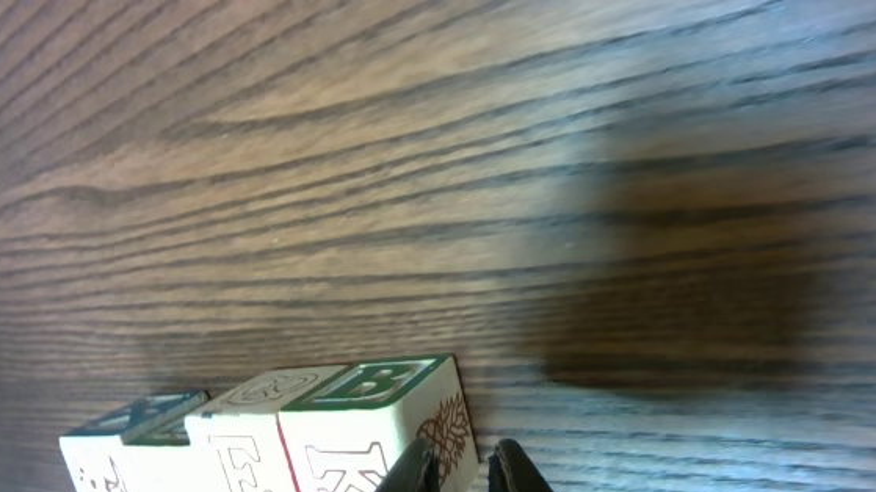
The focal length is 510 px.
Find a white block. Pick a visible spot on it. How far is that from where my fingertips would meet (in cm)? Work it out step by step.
Where the fingertips would meet: pixel (459, 466), depth ≈ 9.5 cm
White block: pixel (390, 401), depth ≈ 10.0 cm
Ahead = object depth − fingertip depth = 10.0 − 9.5 = 0.5 cm
Right of the fingertips ≈ -1.4 cm
Down from the fingertips ≈ -1.1 cm
Distance = √(ahead² + right² + down²) = √(0.5² + (-1.4)² + (-1.1)²) = 1.8 cm
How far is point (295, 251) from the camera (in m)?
0.13
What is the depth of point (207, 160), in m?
0.14
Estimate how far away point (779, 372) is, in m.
0.09
